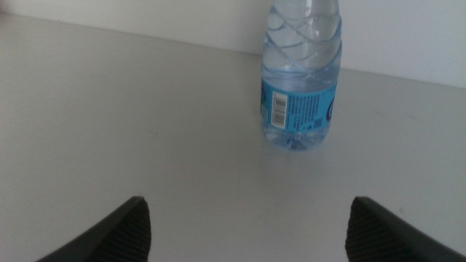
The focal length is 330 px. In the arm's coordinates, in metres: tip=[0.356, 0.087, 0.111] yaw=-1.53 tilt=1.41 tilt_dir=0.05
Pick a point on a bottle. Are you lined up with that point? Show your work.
Bottle: pixel (301, 76)
Going straight down, the gripper lands: below the picture
Offset right in the picture ≈ 0.050 m
Offset up in the picture ≈ 0.175 m
Picture right, in the arm's axes = (cos(yaw), sin(yaw)) = (cos(-1.53), sin(-1.53)) = (0.041, -0.999)
Picture up, in the arm's axes = (-sin(yaw), cos(yaw)) = (0.999, 0.041)
Move = offset right × picture right + offset up × picture up = 0.050 × (0.041, -0.999) + 0.175 × (0.999, 0.041) = (0.177, -0.043) m
Target = tip + move = (0.356, 0.087) + (0.177, -0.043) = (0.533, 0.044) m
Length of the move = √(0.177² + (-0.043)²) = 0.182 m
Lined up (within 0.02 m)? 0.182 ≥ 0.02, so no
